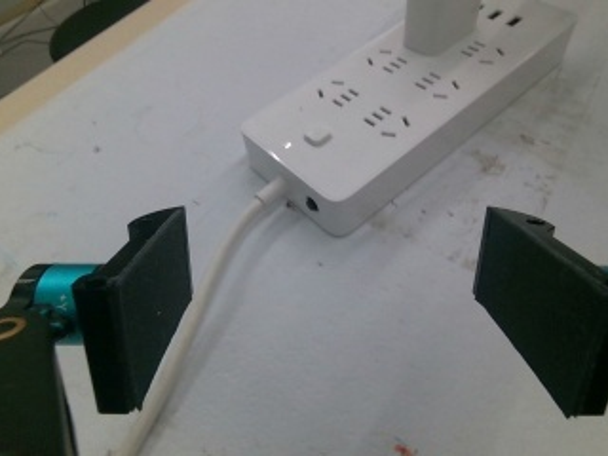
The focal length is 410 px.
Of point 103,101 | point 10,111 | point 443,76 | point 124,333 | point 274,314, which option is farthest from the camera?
point 10,111

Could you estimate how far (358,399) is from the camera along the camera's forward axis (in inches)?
6.77

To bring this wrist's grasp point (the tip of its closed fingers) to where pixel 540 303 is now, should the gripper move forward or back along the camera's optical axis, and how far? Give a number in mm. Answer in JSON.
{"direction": "back", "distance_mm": 28}

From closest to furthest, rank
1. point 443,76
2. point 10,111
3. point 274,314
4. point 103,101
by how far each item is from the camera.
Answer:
point 274,314
point 443,76
point 103,101
point 10,111

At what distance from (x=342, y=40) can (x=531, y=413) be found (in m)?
0.288

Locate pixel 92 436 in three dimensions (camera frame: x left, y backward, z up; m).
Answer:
(0.092, -0.175, -0.090)

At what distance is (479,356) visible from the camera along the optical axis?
0.176 metres

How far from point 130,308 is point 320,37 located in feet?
1.049

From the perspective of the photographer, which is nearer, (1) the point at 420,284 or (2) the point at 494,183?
(1) the point at 420,284

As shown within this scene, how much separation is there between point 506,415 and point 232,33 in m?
0.347

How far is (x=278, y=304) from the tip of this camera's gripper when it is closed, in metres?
0.095

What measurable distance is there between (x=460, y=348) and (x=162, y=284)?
139mm

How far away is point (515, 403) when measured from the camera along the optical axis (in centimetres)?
16.4

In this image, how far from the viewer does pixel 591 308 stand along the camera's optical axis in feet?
0.236

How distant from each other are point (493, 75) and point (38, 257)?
0.286 metres

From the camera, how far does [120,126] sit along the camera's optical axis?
304mm

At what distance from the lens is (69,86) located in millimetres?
345

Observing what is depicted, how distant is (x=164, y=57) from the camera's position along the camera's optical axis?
0.353 metres

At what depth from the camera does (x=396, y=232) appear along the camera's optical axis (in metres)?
0.218

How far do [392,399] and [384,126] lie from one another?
138mm

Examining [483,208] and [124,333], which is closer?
[124,333]

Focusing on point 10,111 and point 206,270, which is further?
point 10,111

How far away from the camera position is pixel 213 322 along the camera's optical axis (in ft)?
0.659

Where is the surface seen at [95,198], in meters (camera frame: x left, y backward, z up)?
(0.134, -0.262, 0.019)

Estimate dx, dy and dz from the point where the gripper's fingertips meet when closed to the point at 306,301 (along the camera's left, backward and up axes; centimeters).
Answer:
(0.6, -8.8, -2.8)

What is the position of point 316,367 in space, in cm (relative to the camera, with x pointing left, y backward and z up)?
(-0.5, -18.2, -6.2)

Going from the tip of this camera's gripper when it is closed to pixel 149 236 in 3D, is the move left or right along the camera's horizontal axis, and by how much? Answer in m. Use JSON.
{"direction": "left", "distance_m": 0.041}
